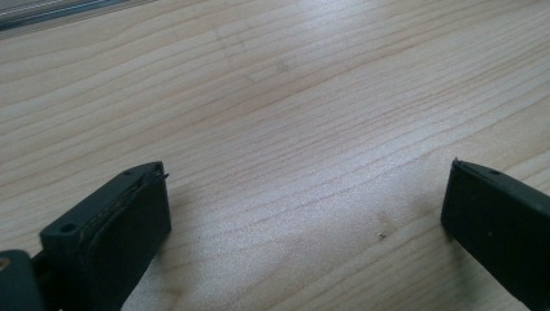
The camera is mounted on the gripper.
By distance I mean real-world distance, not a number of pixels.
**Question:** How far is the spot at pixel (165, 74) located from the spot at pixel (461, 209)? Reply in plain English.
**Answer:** The vector from the spot at pixel (165, 74) to the spot at pixel (461, 209) has a length of 125 millimeters.

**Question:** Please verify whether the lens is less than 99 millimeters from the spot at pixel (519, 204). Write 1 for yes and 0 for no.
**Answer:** 1

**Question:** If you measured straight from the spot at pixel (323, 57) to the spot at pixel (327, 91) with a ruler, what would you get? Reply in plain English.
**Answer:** From the spot at pixel (323, 57) to the spot at pixel (327, 91) it is 20 millimeters.

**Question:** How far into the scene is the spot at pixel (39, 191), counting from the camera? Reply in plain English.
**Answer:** Looking through the camera, the spot at pixel (39, 191) is about 104 millimeters away.

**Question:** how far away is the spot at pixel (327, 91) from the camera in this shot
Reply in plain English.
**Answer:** The photo places the spot at pixel (327, 91) at a depth of 122 millimeters.

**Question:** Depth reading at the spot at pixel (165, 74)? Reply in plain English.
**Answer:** The z-distance from the camera to the spot at pixel (165, 74) is 127 millimeters.

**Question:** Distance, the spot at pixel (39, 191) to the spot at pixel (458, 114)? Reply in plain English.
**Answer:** The spot at pixel (39, 191) and the spot at pixel (458, 114) are 167 millimeters apart.

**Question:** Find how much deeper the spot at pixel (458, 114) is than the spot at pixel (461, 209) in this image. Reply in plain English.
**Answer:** The additional distance from the camera to the spot at pixel (458, 114), beyond the spot at pixel (461, 209), is 37 millimeters.

